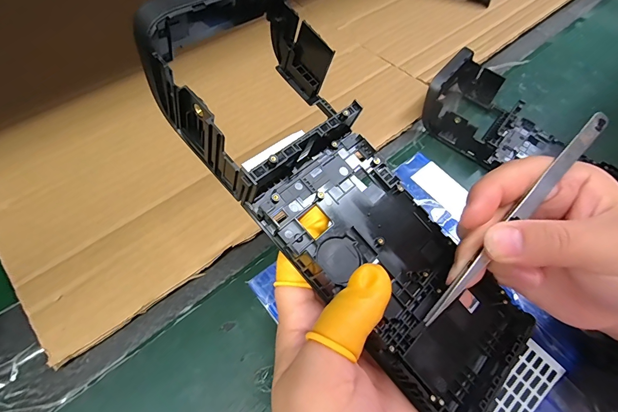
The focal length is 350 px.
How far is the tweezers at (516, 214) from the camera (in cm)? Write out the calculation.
Edge pixels: (604, 113), (426, 325)
Actual size parallel to the image plane ≈ 12.8 cm
Apparent size = √((604 − 426)² + (325 − 113)²) = 277 px
Distance = focal length × actual size / apparent size = 350 × 12.8 / 277 = 16.2 cm
